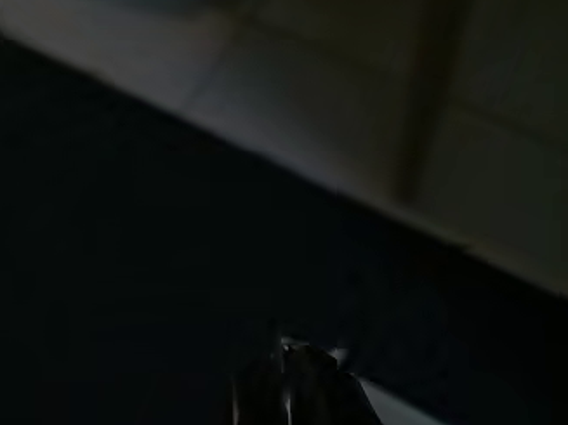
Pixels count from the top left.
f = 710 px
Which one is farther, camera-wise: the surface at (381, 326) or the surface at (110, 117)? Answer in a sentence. Between the surface at (381, 326) and the surface at (110, 117), the object deeper in the scene is the surface at (110, 117).
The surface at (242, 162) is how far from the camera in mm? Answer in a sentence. The surface at (242, 162) lies at roughly 806 millimetres from the camera.
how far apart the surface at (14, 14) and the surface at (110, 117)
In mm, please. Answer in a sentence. The distance from the surface at (14, 14) to the surface at (110, 117) is 204 millimetres.
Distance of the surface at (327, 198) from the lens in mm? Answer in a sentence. Along the camera's viewing axis, the surface at (327, 198) is 791 millimetres out.
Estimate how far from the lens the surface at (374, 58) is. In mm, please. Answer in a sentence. The surface at (374, 58) appears at a camera distance of 874 millimetres.
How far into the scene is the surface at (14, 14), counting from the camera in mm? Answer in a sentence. Relative to the camera, the surface at (14, 14) sits at a depth of 878 millimetres.
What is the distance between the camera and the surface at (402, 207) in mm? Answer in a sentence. The photo places the surface at (402, 207) at a depth of 794 millimetres.
